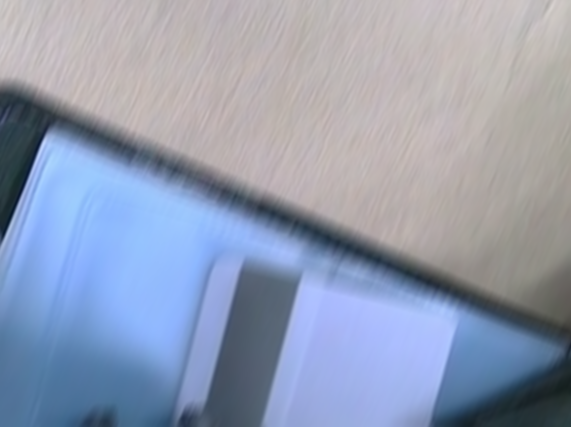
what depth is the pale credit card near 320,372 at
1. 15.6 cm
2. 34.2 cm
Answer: 1. 15.6 cm
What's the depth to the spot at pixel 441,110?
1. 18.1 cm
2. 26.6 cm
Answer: 1. 18.1 cm
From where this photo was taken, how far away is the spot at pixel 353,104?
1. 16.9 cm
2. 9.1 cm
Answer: 1. 16.9 cm
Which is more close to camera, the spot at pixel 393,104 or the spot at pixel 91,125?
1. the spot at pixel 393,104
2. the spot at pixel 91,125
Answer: 2. the spot at pixel 91,125
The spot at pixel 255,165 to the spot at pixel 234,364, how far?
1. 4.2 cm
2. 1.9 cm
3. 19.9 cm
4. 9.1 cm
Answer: 1. 4.2 cm
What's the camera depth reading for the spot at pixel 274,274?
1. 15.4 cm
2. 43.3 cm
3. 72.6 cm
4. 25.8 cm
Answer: 1. 15.4 cm
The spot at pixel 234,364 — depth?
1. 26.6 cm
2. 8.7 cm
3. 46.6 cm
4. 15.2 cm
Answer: 4. 15.2 cm
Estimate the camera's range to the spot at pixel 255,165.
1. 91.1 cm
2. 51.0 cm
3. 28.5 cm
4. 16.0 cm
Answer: 4. 16.0 cm
